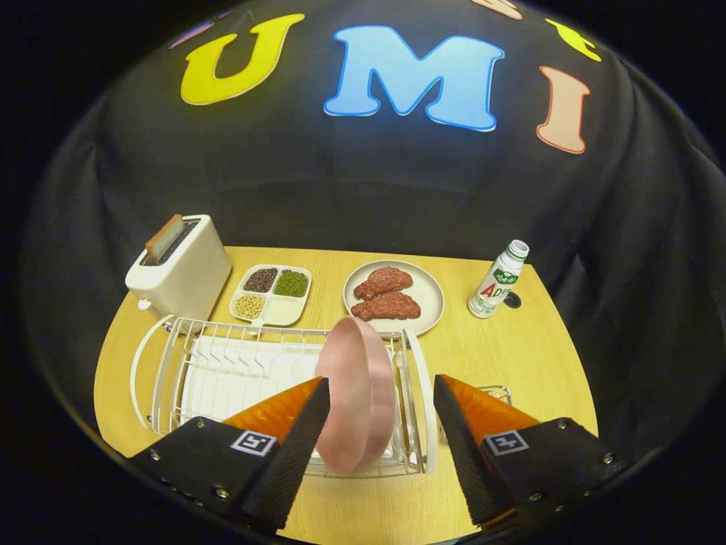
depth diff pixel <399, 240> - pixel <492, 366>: 25.5 centimetres
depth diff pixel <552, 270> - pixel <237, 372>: 35.7 centimetres
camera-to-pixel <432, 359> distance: 39.1 centimetres
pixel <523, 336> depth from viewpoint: 42.6 centimetres
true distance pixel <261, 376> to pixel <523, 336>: 51.3 centimetres
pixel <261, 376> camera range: 34.6 centimetres
